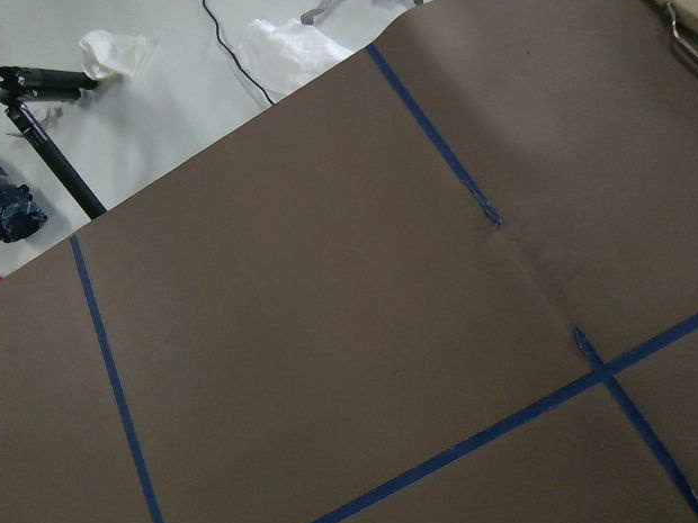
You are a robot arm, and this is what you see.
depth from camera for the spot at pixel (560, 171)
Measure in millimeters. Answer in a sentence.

In camera coordinates, the spot at pixel (560, 171) has a depth of 463 mm.

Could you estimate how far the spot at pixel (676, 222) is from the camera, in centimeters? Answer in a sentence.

The z-distance from the camera to the spot at pixel (676, 222) is 42.4 cm.

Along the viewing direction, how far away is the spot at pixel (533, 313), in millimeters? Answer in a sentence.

The distance between the lens and the spot at pixel (533, 313) is 435 mm.

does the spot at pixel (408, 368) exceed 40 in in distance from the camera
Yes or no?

No

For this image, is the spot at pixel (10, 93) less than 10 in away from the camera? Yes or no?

No

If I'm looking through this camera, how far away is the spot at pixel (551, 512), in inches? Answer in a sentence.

In this image, the depth of the spot at pixel (551, 512) is roughly 15.3 in.

